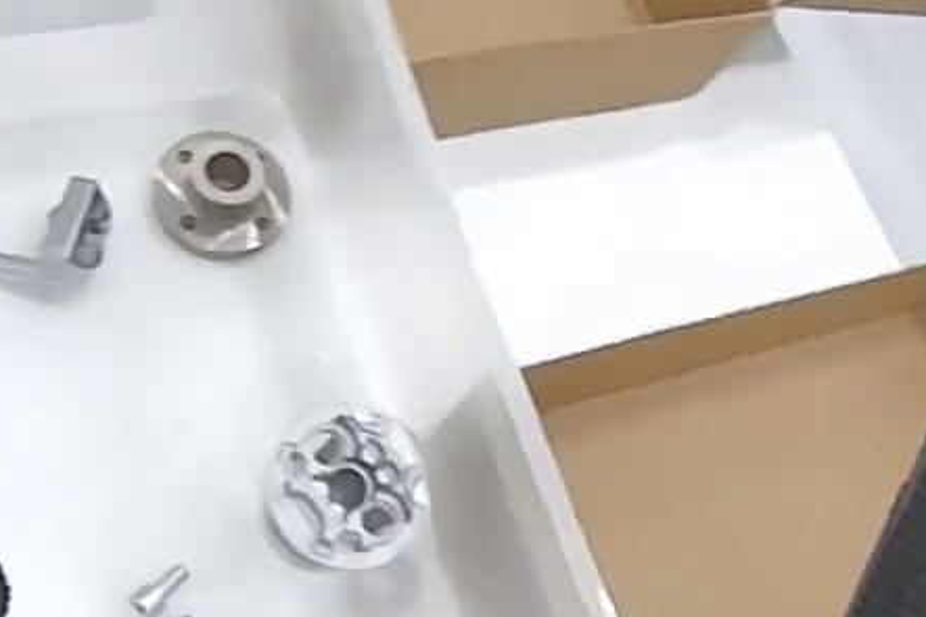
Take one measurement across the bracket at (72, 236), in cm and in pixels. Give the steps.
Physical size: about 4.8 cm
Edge pixels: (12, 291), (107, 206)
Size in pixels = sqrt((107 - 12)^2 + (291 - 206)^2) = 127 px
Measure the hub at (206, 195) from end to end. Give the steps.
Physical size: about 5.5 cm
Edge pixels: (151, 195), (289, 195)
Size in pixels = 289 - 151 = 138 px
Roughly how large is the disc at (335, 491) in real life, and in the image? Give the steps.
Physical size: about 6.3 cm
Edge pixels: (266, 491), (427, 491)
Size in pixels = 427 - 266 = 161 px
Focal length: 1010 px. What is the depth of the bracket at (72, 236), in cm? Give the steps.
Distance = focal length * physical size / size in pixels = 1010 * 4.8 / 127 = 38.2 cm
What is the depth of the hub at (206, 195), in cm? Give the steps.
Distance = focal length * physical size / size in pixels = 1010 * 5.5 / 138 = 40.3 cm
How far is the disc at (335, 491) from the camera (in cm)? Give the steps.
Distance = focal length * physical size / size in pixels = 1010 * 6.3 / 161 = 39.5 cm
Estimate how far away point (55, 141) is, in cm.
40.3
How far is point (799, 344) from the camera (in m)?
0.505
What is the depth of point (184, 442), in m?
0.385
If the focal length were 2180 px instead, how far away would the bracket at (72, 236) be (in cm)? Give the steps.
Distance = focal length * physical size / size in pixels = 2180 * 4.8 / 127 = 82.4 cm
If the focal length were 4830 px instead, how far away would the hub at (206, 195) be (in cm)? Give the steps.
Distance = focal length * physical size / size in pixels = 4830 * 5.5 / 138 = 192.5 cm
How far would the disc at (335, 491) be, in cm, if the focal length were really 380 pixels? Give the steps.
Distance = focal length * physical size / size in pixels = 380 * 6.3 / 161 = 14.9 cm
